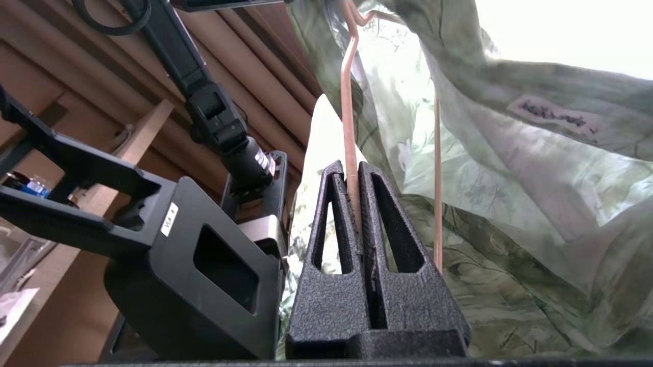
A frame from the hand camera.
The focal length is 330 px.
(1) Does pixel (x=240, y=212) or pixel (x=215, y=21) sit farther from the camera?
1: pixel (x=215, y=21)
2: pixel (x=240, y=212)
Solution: 1
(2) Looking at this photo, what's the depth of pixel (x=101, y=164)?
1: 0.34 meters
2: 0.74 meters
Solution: 1
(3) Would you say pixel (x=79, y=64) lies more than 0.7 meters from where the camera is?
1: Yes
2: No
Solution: 1
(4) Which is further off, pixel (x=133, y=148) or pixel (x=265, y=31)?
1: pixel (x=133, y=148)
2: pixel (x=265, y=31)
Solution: 2
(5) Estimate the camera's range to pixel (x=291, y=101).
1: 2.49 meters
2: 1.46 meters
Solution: 2
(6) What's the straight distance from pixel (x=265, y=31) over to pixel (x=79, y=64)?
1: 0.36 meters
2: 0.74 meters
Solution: 2
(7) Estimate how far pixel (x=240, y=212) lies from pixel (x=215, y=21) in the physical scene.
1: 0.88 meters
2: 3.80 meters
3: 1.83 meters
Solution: 1
